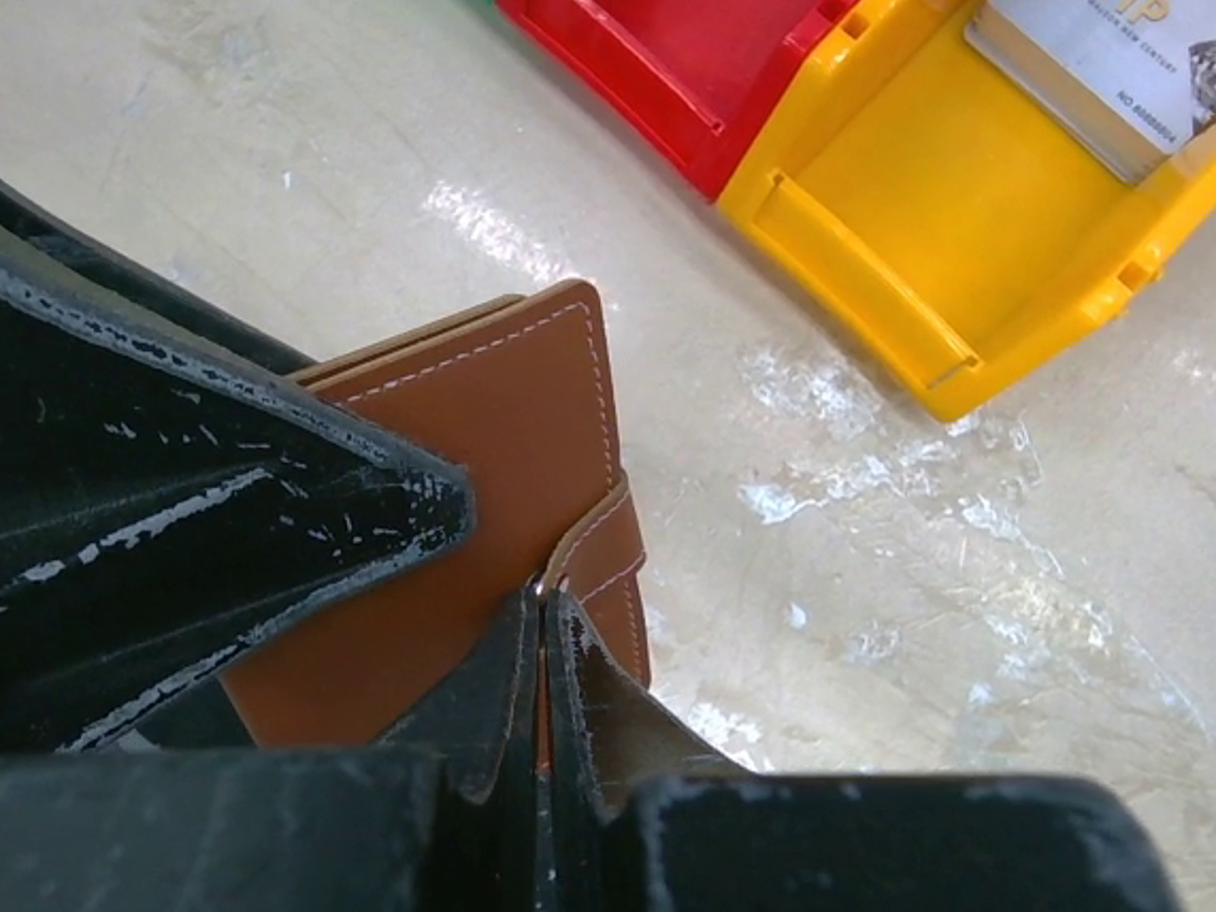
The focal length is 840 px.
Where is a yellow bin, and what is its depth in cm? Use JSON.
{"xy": [908, 180], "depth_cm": 32.4}
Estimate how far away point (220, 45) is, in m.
0.381
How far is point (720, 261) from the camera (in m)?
0.343
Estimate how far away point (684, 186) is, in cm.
34.5
